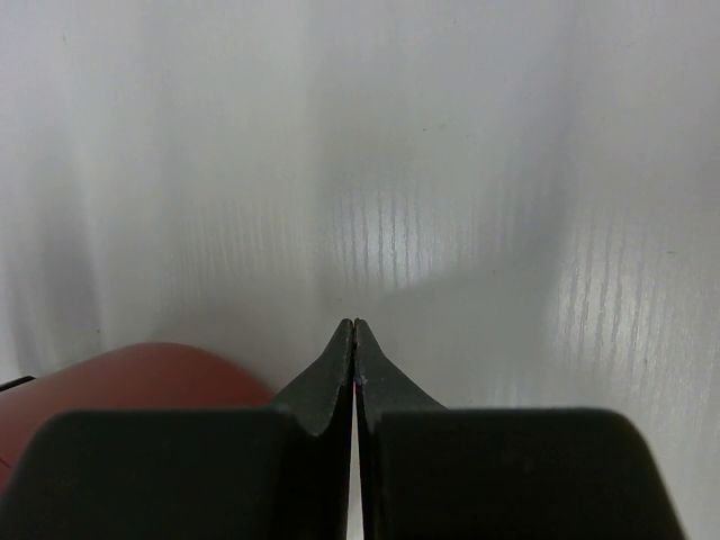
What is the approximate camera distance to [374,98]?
15.0 cm

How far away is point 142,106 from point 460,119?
0.137 metres

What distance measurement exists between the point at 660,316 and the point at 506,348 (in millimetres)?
46

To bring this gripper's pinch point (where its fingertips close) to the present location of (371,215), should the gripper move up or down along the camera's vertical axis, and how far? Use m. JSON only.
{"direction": "up", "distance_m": 0.041}

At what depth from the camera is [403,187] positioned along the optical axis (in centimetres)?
15.2

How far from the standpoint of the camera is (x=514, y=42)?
0.431ft

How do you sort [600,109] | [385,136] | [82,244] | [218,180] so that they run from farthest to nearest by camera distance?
[82,244]
[218,180]
[385,136]
[600,109]

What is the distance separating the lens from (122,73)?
19.1cm

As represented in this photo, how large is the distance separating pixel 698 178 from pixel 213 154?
0.166 metres

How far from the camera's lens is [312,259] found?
0.561ft

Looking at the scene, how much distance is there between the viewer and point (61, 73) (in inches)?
8.05

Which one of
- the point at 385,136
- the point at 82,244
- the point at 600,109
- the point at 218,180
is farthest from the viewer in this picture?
the point at 82,244

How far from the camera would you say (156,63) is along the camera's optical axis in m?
0.183

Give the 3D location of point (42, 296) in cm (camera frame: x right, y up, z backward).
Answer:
(-17.3, -1.4, -23.9)

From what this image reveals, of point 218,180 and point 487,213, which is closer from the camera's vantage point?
point 487,213

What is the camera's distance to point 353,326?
0.471 feet

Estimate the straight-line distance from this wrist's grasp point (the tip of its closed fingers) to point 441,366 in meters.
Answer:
0.036

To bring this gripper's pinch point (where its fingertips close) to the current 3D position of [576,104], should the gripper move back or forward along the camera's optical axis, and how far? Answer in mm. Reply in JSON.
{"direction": "back", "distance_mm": 21}

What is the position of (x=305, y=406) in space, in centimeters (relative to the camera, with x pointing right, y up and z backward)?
(-1.0, -2.5, -8.0)

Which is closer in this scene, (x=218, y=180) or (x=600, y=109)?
(x=600, y=109)

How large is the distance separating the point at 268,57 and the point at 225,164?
44 mm

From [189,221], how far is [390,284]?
0.309 feet

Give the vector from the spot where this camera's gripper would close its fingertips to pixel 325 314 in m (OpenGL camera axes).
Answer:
(-0.011, 0.004, -0.024)

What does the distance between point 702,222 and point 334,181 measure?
0.114 meters

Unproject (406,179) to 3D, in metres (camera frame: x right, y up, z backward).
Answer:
(0.017, 0.031, -0.151)

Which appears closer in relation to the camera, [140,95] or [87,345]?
[140,95]

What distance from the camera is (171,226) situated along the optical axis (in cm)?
19.5
